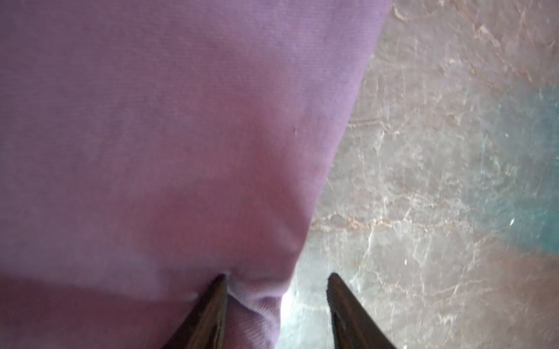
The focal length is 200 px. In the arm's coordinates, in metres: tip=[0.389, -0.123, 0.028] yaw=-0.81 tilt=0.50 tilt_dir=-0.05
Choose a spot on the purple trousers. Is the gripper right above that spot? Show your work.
Purple trousers: at (175, 109)
Where the gripper would land: (266, 270)
Gap right in the image ≈ -0.039 m
Gap up in the image ≈ 0.076 m
Image right, in the arm's axes = (cos(yaw), sin(yaw)) = (cos(-0.81), sin(-0.81)) = (0.689, -0.724)
Image up, in the arm's axes = (-sin(yaw), cos(yaw)) = (0.724, 0.689)
Move = gap right × image right + gap up × image up = -0.039 × (0.689, -0.724) + 0.076 × (0.724, 0.689) = (0.028, 0.081) m
Target = tip + move = (0.389, -0.123) + (0.028, 0.081) = (0.417, -0.042) m
Distance to move = √(0.028² + 0.081²) = 0.086 m
Lined up (within 0.02 m)? 0.086 ≥ 0.02, so no
